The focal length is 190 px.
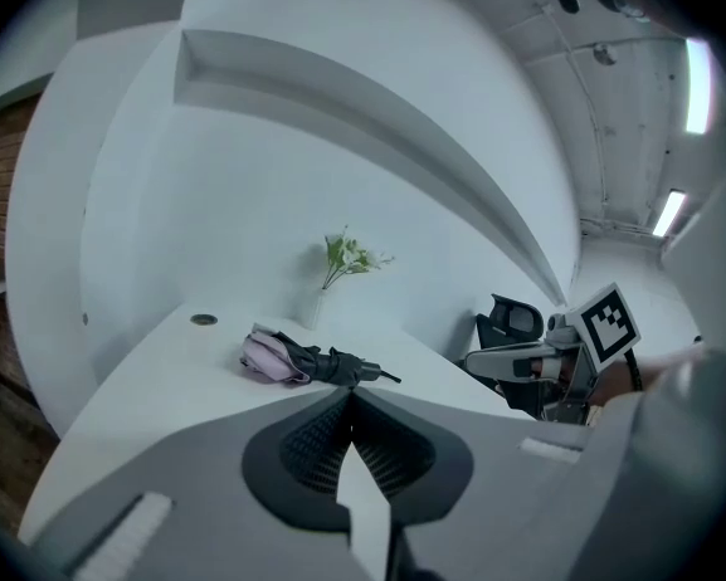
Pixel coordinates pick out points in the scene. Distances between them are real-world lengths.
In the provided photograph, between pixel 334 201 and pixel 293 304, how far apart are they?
13.53 inches

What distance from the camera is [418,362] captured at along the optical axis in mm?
520

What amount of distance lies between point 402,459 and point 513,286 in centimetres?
173.9

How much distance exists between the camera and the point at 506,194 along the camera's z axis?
73.0 cm

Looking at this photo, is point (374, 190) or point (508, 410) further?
point (374, 190)

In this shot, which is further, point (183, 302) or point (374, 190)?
point (374, 190)

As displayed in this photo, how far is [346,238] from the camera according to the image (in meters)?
0.468

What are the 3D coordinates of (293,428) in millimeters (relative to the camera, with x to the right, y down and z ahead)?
(-25, 52, 59)

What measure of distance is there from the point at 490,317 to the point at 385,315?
61.3 cm

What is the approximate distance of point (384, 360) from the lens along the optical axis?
0.483 metres

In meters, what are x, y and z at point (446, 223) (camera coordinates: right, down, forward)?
(0.370, -0.298, 0.790)

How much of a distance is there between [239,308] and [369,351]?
15.53 inches

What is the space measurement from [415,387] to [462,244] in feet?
2.484

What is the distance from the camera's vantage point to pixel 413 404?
0.273 ft

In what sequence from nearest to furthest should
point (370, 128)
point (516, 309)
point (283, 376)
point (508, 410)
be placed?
point (283, 376) → point (508, 410) → point (370, 128) → point (516, 309)

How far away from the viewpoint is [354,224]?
0.595 meters

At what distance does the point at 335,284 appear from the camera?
612 millimetres

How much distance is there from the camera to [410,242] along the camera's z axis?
2.364 ft

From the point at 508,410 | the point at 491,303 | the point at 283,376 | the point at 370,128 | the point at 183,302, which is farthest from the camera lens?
the point at 491,303

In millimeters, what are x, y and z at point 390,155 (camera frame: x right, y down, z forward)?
(105, -483, 596)

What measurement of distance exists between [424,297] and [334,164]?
2.076 ft

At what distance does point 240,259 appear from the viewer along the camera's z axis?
461 mm

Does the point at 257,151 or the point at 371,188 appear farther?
the point at 371,188
